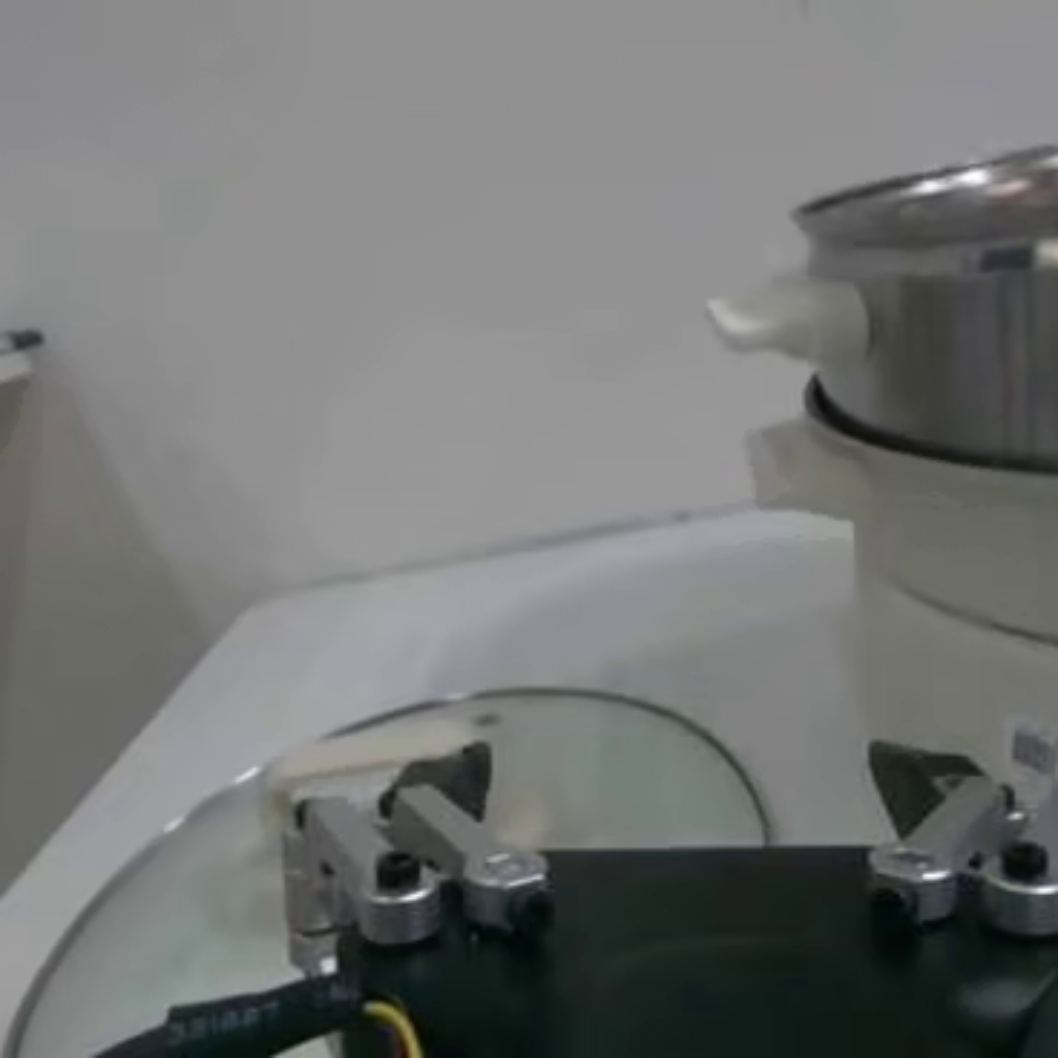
**Depth of the handle at (800, 317) from the viewer?**
31.0 cm.

**What's your best estimate of how long the handle at (800, 317) is?**
5.4 cm.

